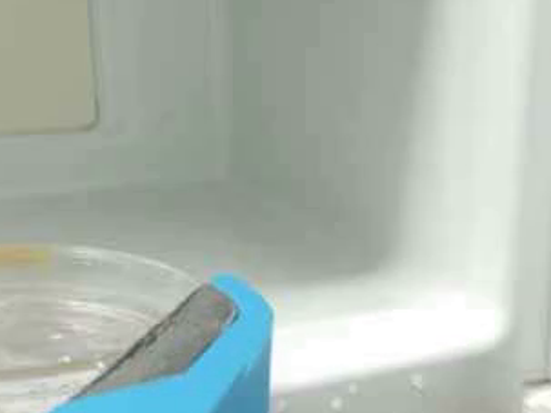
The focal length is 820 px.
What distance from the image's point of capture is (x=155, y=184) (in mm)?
488

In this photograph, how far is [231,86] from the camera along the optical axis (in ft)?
1.575

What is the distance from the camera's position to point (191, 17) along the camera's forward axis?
47.1cm

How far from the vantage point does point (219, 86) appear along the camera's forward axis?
48.1 centimetres
